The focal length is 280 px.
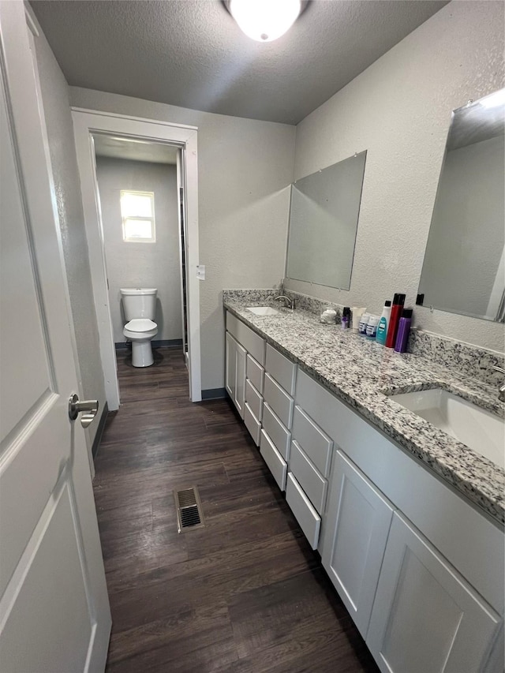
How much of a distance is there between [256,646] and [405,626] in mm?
576

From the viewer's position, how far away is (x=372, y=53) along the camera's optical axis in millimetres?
1454

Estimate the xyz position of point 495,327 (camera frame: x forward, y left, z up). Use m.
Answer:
(1.07, -0.92, 0.03)

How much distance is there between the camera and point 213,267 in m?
2.43

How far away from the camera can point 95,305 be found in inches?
87.0

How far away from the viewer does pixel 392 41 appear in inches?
53.8

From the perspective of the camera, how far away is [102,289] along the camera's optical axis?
2209 millimetres

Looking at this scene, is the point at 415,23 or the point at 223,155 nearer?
the point at 415,23

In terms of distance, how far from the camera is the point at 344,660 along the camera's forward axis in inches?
39.5

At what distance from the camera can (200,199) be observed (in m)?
2.27

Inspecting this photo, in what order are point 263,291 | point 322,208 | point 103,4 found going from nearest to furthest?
point 103,4, point 322,208, point 263,291

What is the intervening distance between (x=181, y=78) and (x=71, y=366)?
1.92 meters

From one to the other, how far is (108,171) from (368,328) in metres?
3.49

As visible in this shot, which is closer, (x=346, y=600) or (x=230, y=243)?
(x=346, y=600)

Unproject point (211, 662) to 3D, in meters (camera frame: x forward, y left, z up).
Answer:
(0.99, 0.14, -1.14)

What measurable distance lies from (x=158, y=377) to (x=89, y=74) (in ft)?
8.22

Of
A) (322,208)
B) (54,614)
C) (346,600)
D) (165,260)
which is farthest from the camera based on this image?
(165,260)

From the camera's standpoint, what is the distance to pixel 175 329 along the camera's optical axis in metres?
4.07

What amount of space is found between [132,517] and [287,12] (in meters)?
2.44

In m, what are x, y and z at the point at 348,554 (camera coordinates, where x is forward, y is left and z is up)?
(1.02, -0.35, -0.78)

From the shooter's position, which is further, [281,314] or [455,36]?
[281,314]

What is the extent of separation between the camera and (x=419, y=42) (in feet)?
4.19

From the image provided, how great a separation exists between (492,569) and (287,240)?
95.4 inches
